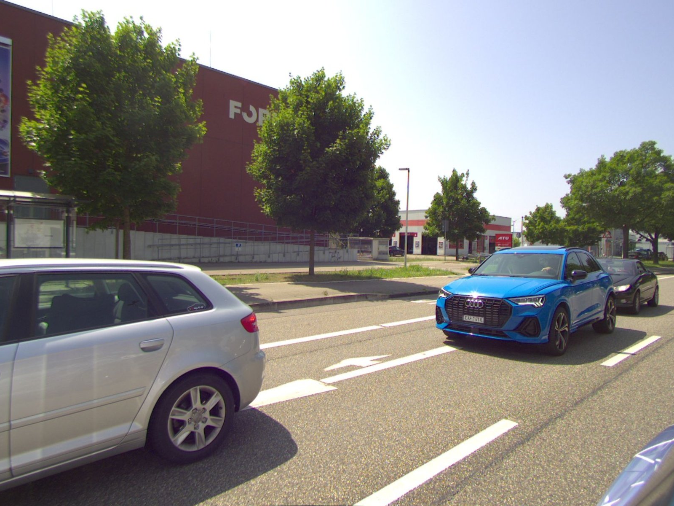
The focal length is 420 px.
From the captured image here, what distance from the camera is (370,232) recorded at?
4169 centimetres

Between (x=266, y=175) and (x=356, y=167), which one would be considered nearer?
(x=356, y=167)

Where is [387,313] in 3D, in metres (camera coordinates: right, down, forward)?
(1.18, 1.40, 10.07)

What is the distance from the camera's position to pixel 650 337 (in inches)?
300

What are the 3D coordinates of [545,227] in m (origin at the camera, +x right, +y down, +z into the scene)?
(26.52, -3.09, 55.05)

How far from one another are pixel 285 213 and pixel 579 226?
61383 mm

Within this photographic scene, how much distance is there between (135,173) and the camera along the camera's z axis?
38.4ft

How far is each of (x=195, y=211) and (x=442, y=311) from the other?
22167 millimetres

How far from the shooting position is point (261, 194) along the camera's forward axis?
15.7 meters

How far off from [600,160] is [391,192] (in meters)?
18.4

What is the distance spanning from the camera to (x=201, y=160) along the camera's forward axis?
86.1 feet

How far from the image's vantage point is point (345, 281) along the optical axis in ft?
54.4

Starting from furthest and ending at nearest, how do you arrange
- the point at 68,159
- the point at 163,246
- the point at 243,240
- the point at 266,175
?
1. the point at 243,240
2. the point at 163,246
3. the point at 266,175
4. the point at 68,159

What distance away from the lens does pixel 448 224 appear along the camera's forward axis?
123 ft

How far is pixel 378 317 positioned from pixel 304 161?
8.39 metres

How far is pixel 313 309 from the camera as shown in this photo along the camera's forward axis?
10679 millimetres

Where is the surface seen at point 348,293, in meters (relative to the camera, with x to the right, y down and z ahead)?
(0.33, 1.17, 12.71)

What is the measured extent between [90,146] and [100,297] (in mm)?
9954

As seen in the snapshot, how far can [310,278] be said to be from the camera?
16.6m

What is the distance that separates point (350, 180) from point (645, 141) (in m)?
32.6

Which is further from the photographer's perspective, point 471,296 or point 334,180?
point 334,180

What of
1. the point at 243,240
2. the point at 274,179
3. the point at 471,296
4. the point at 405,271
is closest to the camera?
the point at 471,296

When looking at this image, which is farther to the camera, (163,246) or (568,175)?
(568,175)
